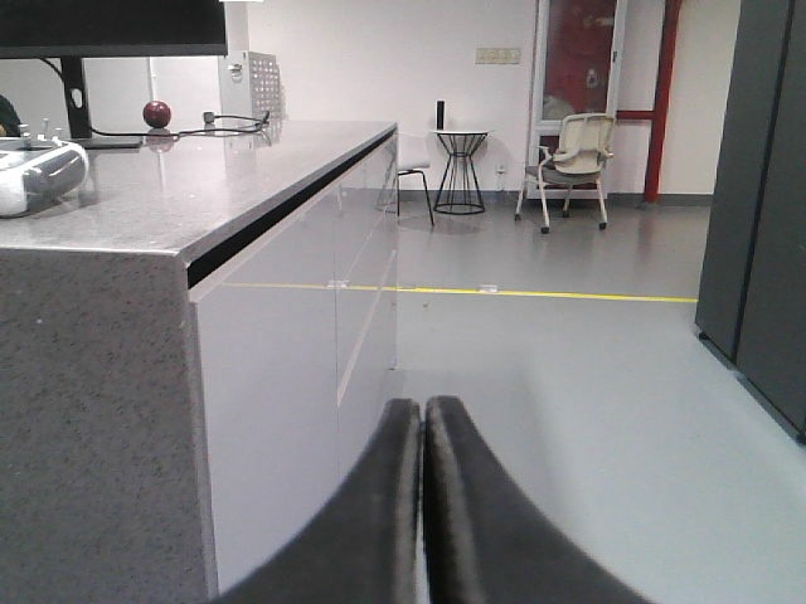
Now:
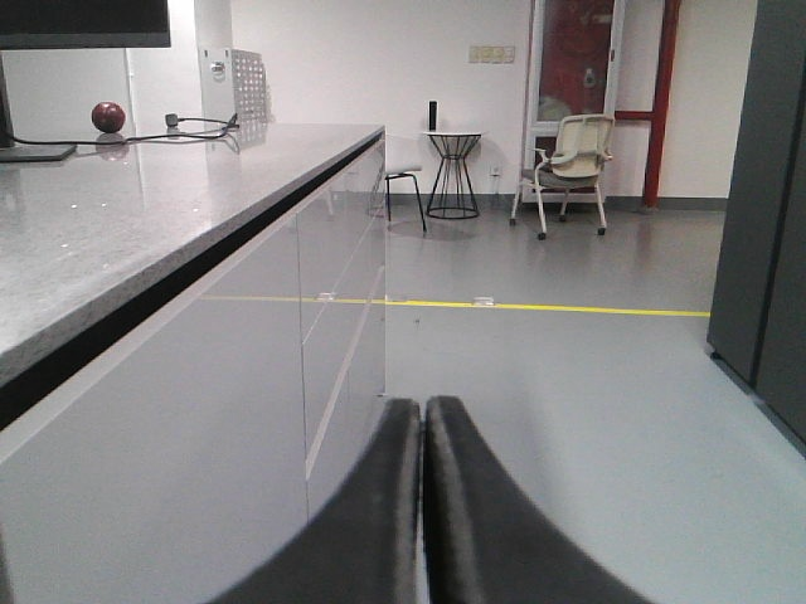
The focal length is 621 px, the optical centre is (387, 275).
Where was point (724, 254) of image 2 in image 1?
[711, 242]
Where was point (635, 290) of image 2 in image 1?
[632, 279]
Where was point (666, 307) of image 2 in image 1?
[660, 295]
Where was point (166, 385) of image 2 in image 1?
[261, 293]
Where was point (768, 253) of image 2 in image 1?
[748, 239]
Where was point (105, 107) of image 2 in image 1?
[154, 105]
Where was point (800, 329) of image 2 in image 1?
[774, 307]
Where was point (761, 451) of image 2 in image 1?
[738, 417]
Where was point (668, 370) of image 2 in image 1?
[658, 349]
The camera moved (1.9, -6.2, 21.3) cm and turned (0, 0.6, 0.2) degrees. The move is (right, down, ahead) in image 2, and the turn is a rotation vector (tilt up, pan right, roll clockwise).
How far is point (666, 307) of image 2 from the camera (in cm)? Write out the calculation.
Same point in image 1: (660, 295)
Lens distortion: small
Corrected for the turn = (660, 295) rotated by (0, -0.6, -0.2) degrees = (652, 294)
Shift in x = 652 - 666 = -14 px
Pixels from centre = 652 - 387 = 265 px
Depth = (focal length · move right - pixels from centre · move ahead) / shift = (621 · 1.9 - 265 · 21.3) / (-14) = (1179.9 - 5644.5) / (-14) = -4464.6 / (-14) = 318.9 cm
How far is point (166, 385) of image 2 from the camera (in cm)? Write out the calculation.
Same point in image 1: (261, 293)
Lens distortion: small
Corrected for the turn = (261, 293) rotated by (0, -0.6, -0.2) degrees = (254, 293)
Shift in y = 293 - 385 = -92 px
Pixels from centre = 293 - 275 = 18 px
Depth = (focal length · move down - pixels from centre · move ahead) / shift = (621 · (-6.2) - 18 · 21.3) / (-92) = (-3850.2 - 383.4) / (-92) = -4233.6 / (-92) = 46.0 cm
